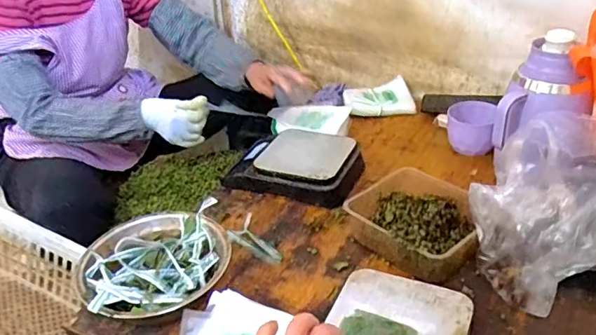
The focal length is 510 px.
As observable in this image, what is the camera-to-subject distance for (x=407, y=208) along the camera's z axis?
2.281ft

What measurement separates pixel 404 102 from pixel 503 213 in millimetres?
489

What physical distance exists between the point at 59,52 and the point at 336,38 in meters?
0.58

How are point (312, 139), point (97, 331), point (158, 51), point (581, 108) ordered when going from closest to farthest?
1. point (97, 331)
2. point (581, 108)
3. point (312, 139)
4. point (158, 51)

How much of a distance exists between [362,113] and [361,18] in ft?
0.71

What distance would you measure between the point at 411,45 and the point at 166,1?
563mm

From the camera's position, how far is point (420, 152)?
0.94 metres

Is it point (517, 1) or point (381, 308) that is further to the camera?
point (517, 1)

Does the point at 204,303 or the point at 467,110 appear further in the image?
the point at 467,110

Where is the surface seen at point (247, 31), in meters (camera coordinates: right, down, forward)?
(-0.124, -0.332, 1.233)

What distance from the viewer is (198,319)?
0.60m

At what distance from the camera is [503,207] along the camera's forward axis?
0.59m

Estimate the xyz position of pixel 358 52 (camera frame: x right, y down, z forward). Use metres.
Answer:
(0.137, -0.258, 1.142)

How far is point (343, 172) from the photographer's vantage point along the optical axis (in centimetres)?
82.0

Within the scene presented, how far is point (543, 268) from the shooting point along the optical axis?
56.6 cm

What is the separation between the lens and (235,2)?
3.964 ft

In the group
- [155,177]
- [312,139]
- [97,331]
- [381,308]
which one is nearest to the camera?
[381,308]

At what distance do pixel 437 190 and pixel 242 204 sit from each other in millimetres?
310

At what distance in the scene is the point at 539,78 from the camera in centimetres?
75.0

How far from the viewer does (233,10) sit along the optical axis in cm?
122.1

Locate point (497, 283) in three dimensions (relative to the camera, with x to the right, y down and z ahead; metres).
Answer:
(0.249, 0.145, 0.632)

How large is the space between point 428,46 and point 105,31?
0.68 metres

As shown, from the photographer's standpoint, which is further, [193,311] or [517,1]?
[517,1]
